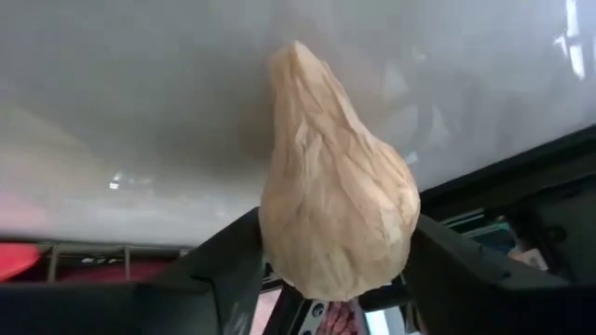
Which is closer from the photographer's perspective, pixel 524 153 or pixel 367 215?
pixel 367 215

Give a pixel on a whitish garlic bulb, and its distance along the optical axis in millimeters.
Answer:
(336,205), 75 millimeters

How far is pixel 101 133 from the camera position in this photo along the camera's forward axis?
0.268 ft

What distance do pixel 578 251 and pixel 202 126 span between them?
0.444 feet

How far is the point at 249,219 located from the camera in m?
0.093

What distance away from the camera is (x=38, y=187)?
102 mm

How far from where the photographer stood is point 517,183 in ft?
0.429

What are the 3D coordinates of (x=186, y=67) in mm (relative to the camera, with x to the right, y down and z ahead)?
(-25, -22, 66)

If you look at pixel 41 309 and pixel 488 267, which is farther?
pixel 488 267

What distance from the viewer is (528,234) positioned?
0.123m

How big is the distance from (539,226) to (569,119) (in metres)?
0.042

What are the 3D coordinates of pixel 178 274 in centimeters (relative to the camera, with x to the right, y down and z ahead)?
(-2.5, 2.1, 6.1)

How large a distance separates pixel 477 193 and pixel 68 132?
158 millimetres

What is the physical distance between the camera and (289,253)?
3.15 inches

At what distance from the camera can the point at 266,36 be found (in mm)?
62

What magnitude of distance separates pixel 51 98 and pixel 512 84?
0.121 m

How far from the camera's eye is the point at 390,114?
93 mm

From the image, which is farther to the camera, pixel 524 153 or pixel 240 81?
pixel 524 153
